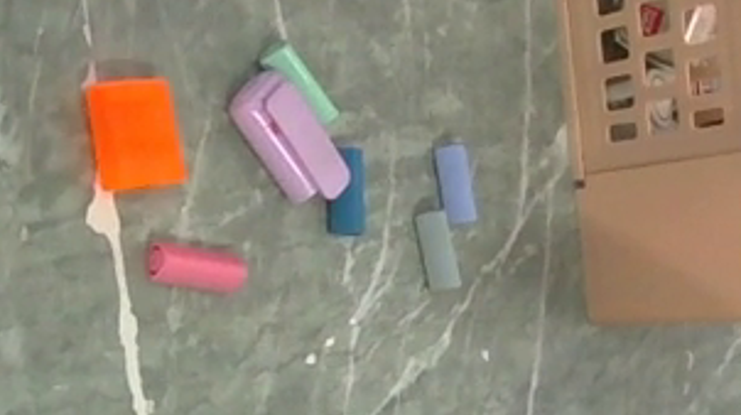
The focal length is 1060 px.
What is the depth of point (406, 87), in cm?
40.5
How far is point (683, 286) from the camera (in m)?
0.452
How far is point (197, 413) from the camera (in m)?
0.337
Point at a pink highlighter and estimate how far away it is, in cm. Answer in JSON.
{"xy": [278, 124], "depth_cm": 34.0}
